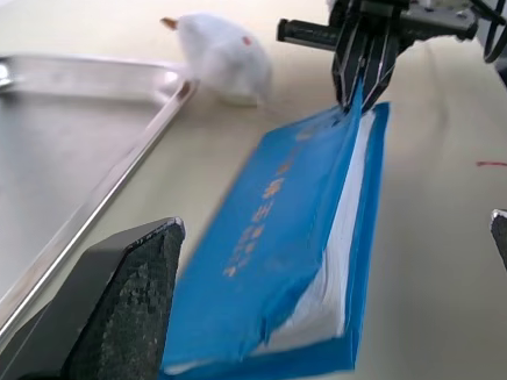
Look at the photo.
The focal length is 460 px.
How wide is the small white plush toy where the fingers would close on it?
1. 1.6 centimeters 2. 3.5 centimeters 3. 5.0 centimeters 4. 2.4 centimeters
3
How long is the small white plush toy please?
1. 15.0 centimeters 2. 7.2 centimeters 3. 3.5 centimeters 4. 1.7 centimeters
2
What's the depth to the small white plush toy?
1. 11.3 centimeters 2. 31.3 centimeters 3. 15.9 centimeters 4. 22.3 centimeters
2
